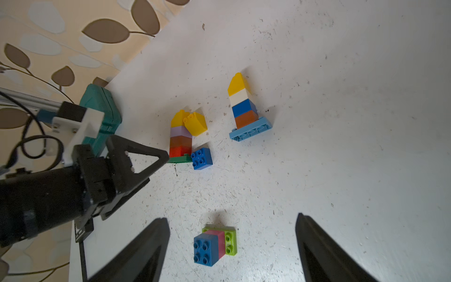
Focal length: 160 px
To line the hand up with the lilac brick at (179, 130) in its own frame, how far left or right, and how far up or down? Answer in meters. left 0.103, then down 0.043
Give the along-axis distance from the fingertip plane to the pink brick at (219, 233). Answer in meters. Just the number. 0.100
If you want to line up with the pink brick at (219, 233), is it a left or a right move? left
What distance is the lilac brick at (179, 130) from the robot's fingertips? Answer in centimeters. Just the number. 25.4
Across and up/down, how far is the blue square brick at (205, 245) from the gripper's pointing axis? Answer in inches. left 1.4, then down 5.6
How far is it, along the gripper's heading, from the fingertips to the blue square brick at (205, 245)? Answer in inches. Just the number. 3.0
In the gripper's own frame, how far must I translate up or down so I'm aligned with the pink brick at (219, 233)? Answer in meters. down 0.153
